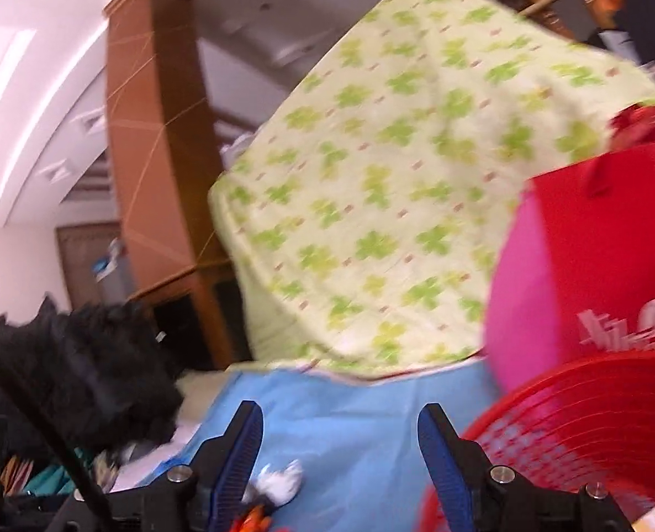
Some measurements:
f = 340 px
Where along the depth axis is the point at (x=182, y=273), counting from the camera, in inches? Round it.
45 in
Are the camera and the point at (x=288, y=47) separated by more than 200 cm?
yep
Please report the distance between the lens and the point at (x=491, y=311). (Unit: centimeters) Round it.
57 cm
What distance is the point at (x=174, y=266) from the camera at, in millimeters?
1190 mm
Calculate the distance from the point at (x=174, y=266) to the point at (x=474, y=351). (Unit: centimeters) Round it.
105 cm
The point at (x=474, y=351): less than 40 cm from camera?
nope
